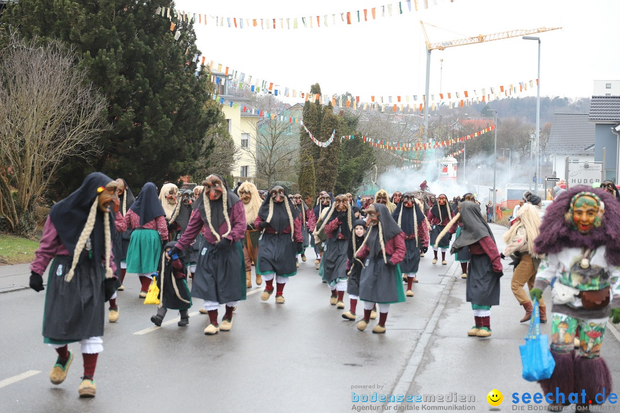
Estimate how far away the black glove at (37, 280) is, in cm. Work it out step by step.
Edge pixels: (34, 271), (37, 291)
Actual size: about 18.3 cm
Apparent size = sqrt((37 - 34)^2 + (291 - 271)^2) = 20 px
Focal length: about 700 px
Depth = focal length * actual size / apparent size = 700 * 18.3 / 20 = 640.5 cm
